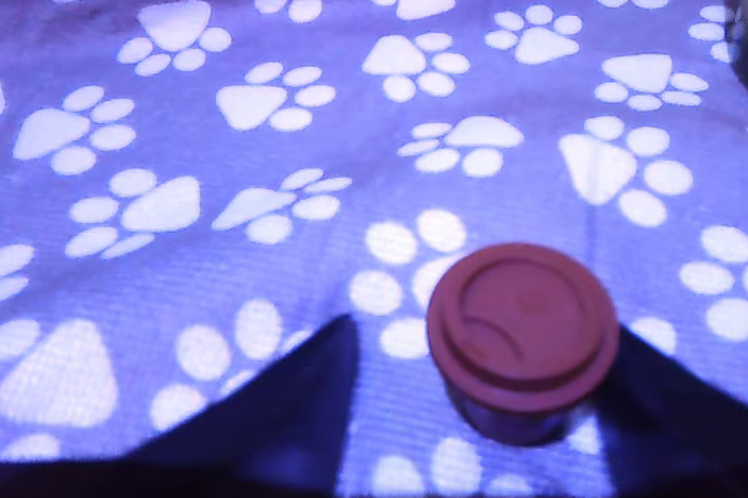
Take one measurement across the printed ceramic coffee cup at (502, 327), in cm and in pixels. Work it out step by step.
True size ≈ 3.1 cm
Opposite edges: (441, 281), (589, 393)
Size in pixels = √((589 - 441)² + (393 - 281)²) = 186 px
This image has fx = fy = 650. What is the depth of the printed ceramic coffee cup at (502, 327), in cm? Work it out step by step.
Distance = focal length · true size / size in pixels = 650 · 3.1 / 186 = 10.8 cm
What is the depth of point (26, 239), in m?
0.157
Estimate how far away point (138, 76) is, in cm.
20.0
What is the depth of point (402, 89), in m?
0.195
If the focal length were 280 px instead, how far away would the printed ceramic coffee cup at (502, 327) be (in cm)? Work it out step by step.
Distance = focal length · true size / size in pixels = 280 · 3.1 / 186 = 4.7 cm
